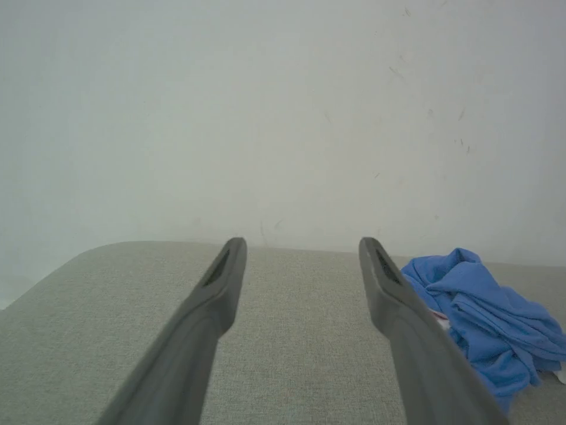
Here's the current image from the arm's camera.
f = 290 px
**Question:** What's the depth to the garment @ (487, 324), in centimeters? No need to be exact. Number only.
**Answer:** 24

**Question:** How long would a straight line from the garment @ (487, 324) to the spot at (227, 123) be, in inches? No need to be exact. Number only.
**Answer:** 21

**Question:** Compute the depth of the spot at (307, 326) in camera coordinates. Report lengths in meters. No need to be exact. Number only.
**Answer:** 0.31

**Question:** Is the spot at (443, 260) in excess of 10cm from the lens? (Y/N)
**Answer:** Y.

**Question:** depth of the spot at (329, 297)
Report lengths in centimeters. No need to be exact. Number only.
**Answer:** 37

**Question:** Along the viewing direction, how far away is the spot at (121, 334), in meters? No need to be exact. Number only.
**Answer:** 0.31

